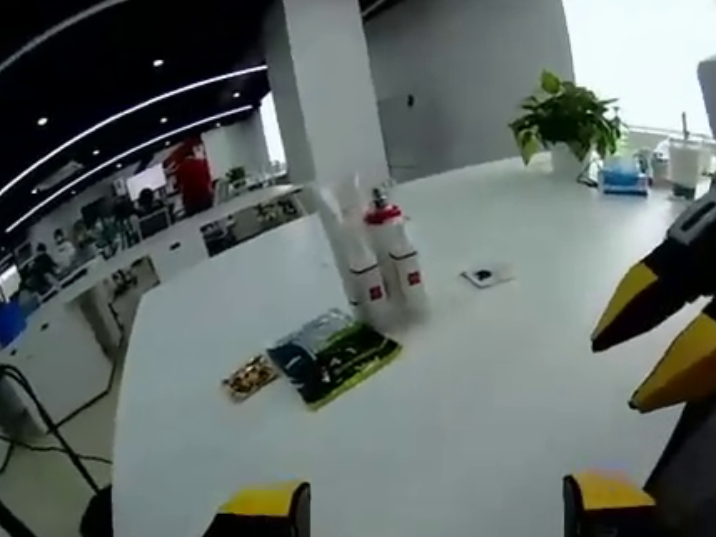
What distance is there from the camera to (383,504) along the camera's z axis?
0.192 metres

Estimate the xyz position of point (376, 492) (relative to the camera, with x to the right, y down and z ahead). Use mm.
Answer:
(6, 149, 203)

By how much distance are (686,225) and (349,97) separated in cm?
290.2

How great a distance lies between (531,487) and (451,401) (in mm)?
104

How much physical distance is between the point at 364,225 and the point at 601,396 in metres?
0.295

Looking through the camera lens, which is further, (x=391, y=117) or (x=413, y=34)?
(x=391, y=117)

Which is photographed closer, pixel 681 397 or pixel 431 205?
pixel 681 397

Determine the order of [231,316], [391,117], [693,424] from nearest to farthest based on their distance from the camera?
[693,424], [231,316], [391,117]

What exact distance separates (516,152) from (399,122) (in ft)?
4.443

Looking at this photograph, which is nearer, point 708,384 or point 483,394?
point 708,384

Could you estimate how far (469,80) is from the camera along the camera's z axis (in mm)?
2565

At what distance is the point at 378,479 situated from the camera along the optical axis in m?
0.213

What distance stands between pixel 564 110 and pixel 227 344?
110.4 cm

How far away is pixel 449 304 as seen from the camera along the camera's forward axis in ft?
1.349

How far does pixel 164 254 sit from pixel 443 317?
217.7 centimetres

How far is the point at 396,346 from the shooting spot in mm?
354

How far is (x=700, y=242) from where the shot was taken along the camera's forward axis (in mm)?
104

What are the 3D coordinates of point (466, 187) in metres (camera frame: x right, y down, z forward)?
(0.331, -0.262, 1.059)

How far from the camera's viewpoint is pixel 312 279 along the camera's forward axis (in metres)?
0.607

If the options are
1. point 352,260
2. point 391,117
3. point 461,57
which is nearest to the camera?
point 352,260

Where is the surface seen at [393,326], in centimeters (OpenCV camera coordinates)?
(4.0, 6.6, 39.7)

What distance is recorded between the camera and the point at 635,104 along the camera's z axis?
158.1cm

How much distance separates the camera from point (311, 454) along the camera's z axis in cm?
25.0
